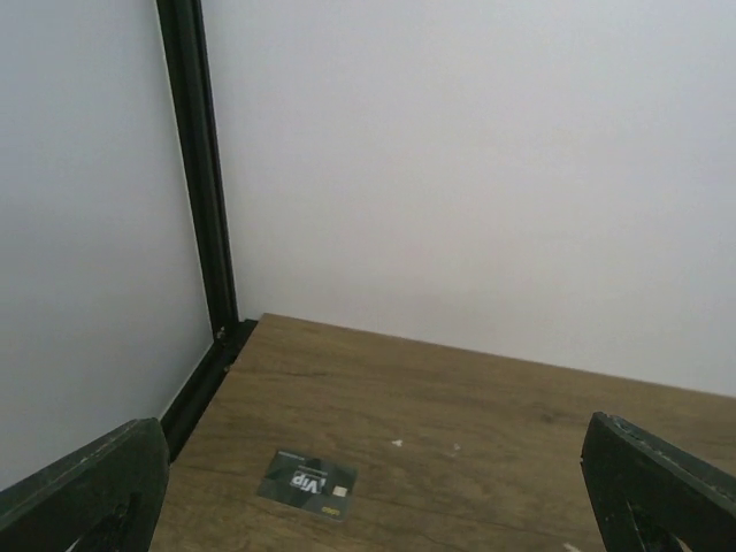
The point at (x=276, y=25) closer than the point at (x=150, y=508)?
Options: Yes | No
No
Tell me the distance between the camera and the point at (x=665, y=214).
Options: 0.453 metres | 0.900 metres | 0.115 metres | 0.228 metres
0.453 metres
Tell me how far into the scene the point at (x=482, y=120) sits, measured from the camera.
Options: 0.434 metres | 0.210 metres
0.434 metres
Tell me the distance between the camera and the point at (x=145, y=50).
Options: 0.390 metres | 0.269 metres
0.390 metres
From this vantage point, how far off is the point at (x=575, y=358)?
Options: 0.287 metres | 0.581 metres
0.581 metres
